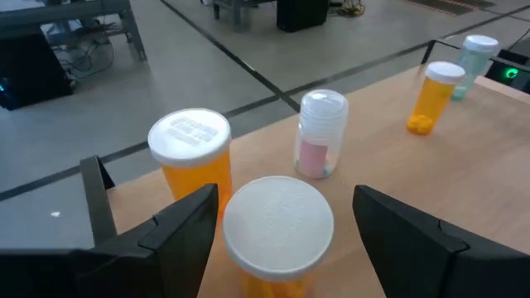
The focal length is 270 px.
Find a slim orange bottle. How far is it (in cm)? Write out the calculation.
Pixel: (444, 74)
Edge pixels: (411, 132), (449, 63)
Size in pixels = √((449 - 411)² + (132 - 63)²) = 79 px
Physical size ≈ 6.5 cm
Distance from the camera = focal length × physical size / size in pixels = 270 × 6.5 / 79 = 22.2 cm
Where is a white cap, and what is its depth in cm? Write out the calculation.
Pixel: (188, 139)
Edge pixels: (148, 137), (230, 137)
Size in pixels = 230 - 148 = 82 px
Physical size ≈ 4.5 cm
Distance from the camera = focal length × physical size / size in pixels = 270 × 4.5 / 82 = 14.8 cm
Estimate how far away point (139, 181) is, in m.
0.210
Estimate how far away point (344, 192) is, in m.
0.202
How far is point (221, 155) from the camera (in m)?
0.147
